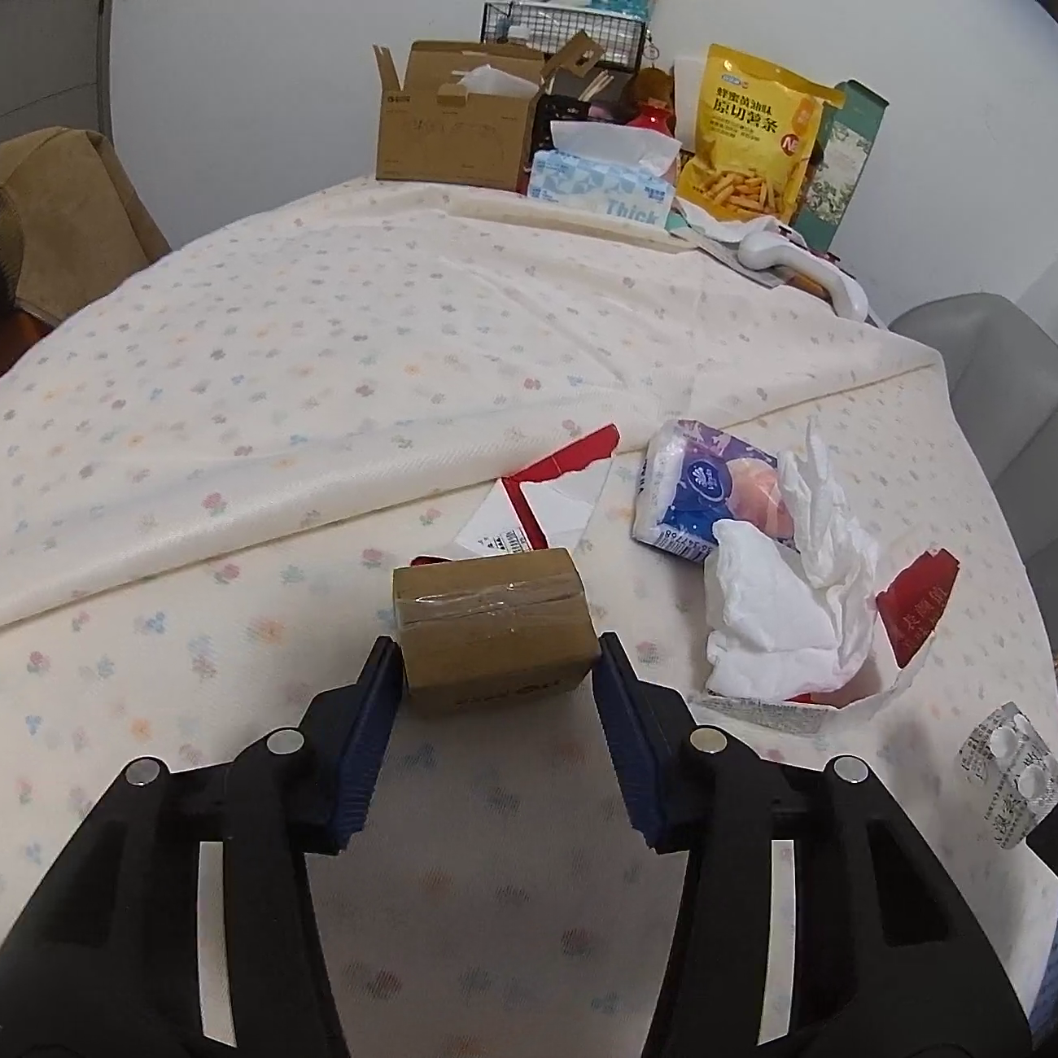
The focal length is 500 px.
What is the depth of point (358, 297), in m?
0.26
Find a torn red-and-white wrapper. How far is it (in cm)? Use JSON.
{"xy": [552, 505], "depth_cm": 16.3}
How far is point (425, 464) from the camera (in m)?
0.17
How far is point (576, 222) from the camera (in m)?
0.37
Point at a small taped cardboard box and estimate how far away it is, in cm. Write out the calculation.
Location: (491, 633)
Edge pixels: (400, 645), (588, 610)
Span in pixels = √((588 − 400)² + (645 − 610)²) = 191 px
Real span ≈ 4.5 cm
Distance from the camera = focal length × real span ÷ span in pixels = 500 × 4.5 ÷ 191 = 11.8 cm
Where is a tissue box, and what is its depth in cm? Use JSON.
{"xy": [601, 184], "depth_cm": 38.6}
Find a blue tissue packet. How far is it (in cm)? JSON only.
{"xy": [698, 493], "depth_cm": 16.4}
